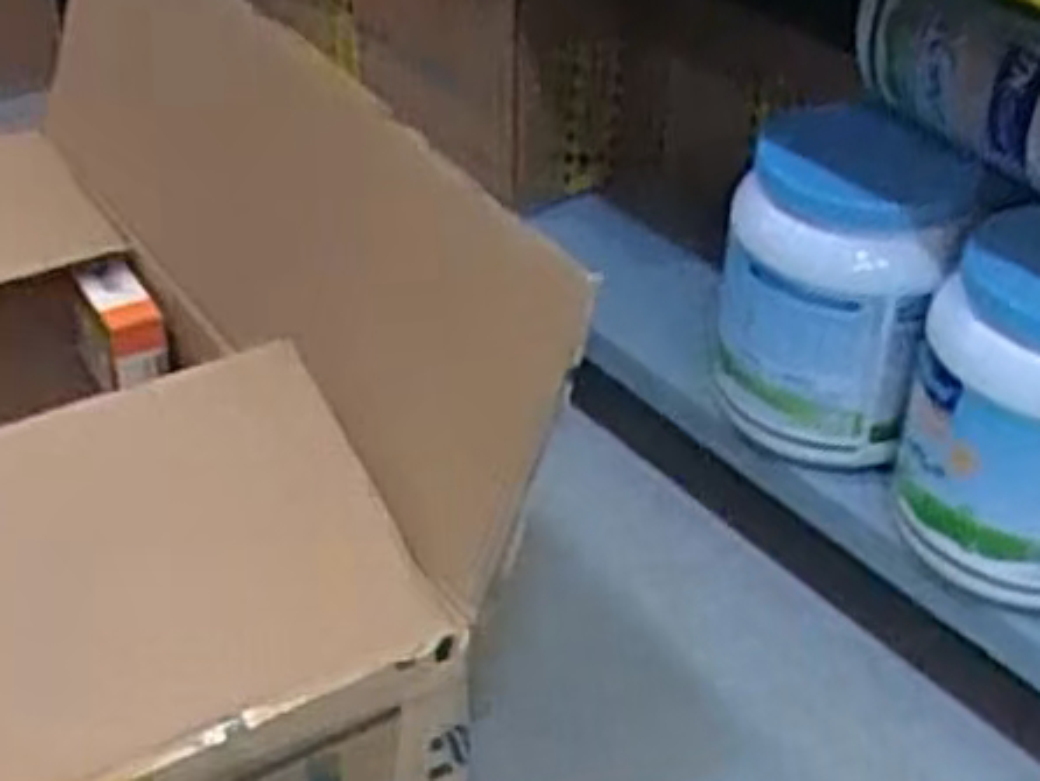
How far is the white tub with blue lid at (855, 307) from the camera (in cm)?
87.0
